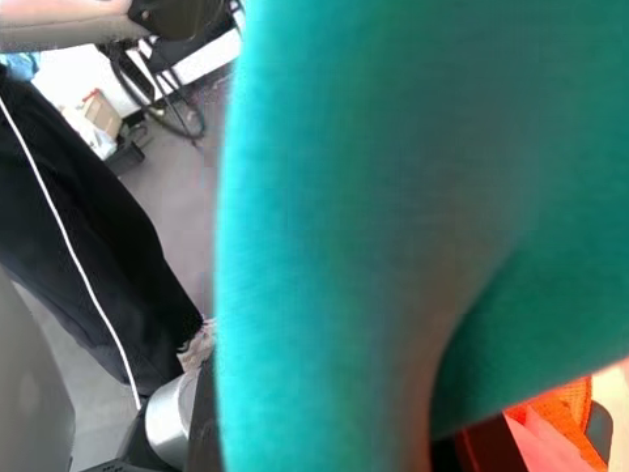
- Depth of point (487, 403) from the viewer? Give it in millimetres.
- 70 millimetres
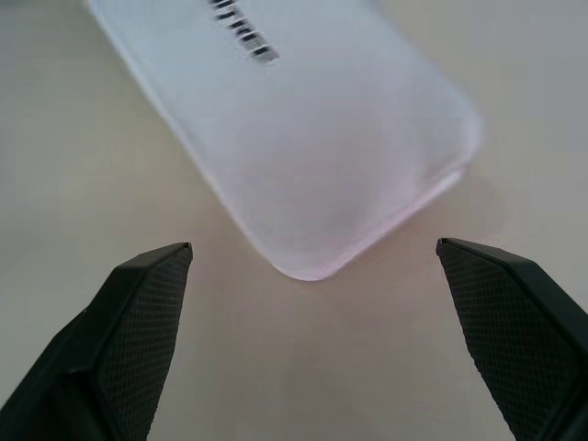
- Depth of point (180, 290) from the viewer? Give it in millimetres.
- 93 millimetres
